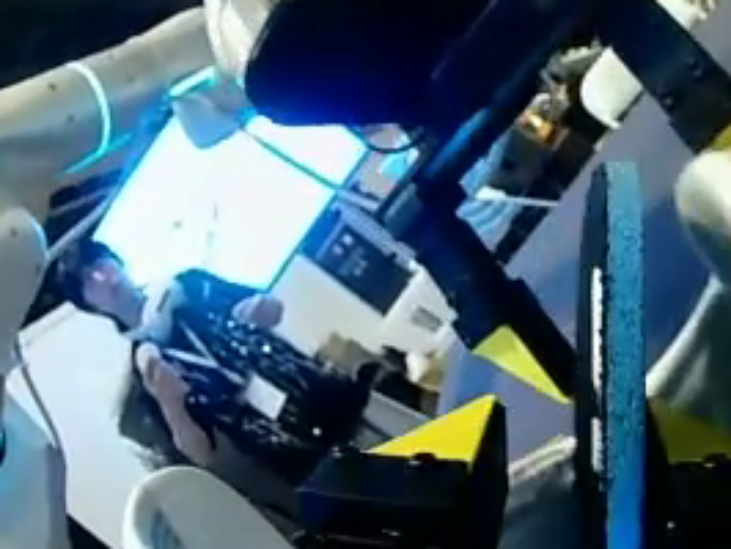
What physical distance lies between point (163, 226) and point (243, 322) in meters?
0.565

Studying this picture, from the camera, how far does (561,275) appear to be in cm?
56.9

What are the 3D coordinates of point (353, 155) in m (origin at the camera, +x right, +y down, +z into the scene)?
(-0.049, -0.396, 1.938)

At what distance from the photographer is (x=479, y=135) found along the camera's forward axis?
0.189m

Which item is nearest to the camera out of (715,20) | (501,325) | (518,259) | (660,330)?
(501,325)

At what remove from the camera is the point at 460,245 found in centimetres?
20.5

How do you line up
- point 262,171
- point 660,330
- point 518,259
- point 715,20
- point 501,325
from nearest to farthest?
1. point 501,325
2. point 660,330
3. point 715,20
4. point 518,259
5. point 262,171

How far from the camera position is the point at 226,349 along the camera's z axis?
160.1cm

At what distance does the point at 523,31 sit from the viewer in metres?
0.156

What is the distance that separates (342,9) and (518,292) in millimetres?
111

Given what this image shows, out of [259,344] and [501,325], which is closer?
[501,325]

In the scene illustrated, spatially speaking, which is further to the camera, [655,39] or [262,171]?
[262,171]

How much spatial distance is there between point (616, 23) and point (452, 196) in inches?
3.50

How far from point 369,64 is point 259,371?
1.498m

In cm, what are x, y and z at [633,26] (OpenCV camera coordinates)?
(7.3, -7.1, 14.0)

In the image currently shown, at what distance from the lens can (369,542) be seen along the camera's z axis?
81 mm

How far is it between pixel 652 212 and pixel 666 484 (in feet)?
1.357

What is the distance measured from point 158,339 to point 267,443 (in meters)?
0.417

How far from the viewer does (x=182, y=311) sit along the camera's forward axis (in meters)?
1.615

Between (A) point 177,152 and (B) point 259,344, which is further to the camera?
(A) point 177,152

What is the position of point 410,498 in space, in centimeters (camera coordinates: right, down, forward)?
(0.5, 3.4, 8.4)

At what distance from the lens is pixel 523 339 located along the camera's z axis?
190 millimetres

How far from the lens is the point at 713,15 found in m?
0.622
